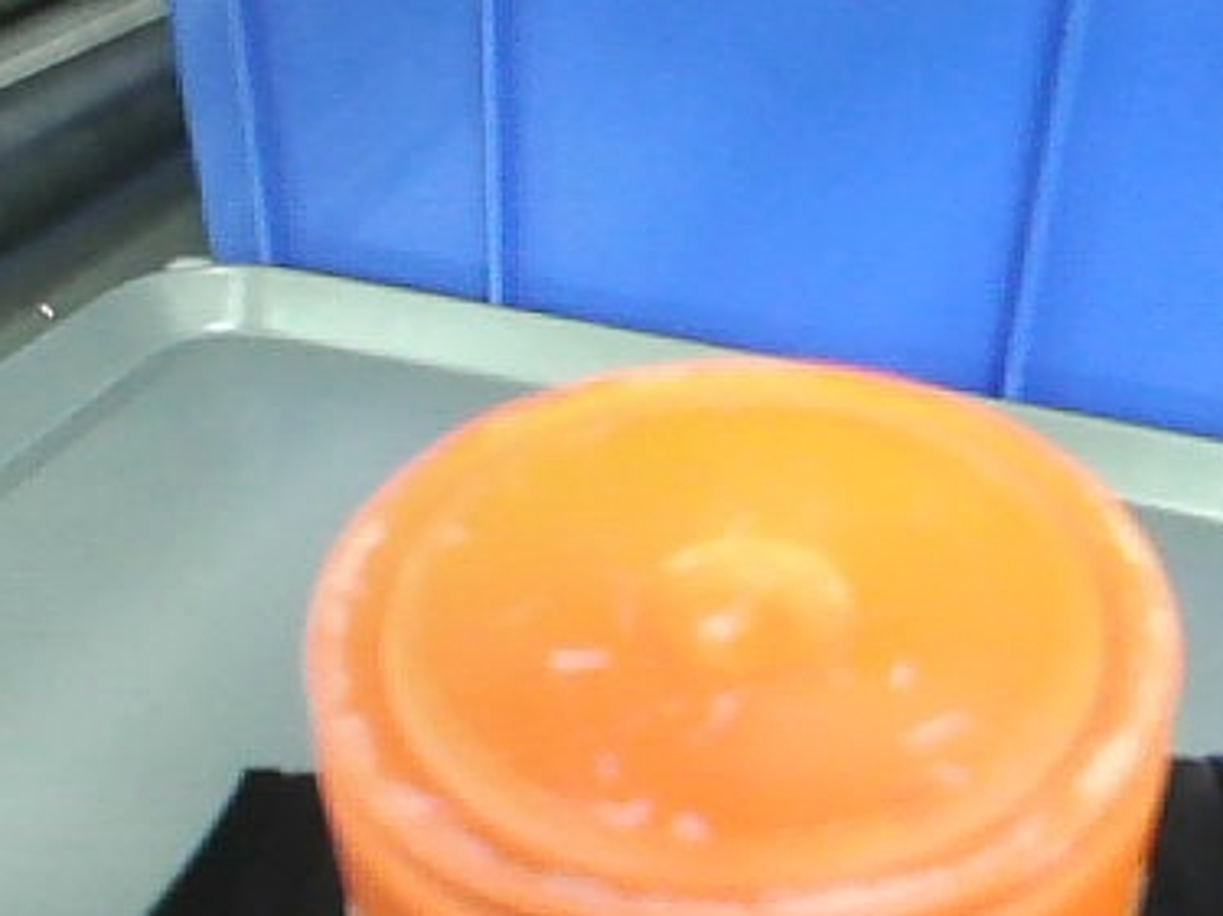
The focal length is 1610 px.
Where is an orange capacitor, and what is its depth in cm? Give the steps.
Location: (741, 780)
Edge pixels: (324, 811), (1159, 811)
Size in the image = 1159 - 324 = 835 px
Actual size: about 4.0 cm
Depth = focal length * actual size / size in the image = 1610 * 4.0 / 835 = 7.7 cm
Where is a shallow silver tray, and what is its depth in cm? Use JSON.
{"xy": [40, 552], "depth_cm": 35.1}
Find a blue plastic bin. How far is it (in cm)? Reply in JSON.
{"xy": [921, 63], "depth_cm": 37.8}
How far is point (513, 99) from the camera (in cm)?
41.1
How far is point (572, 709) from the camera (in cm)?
7.8
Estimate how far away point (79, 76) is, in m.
0.559
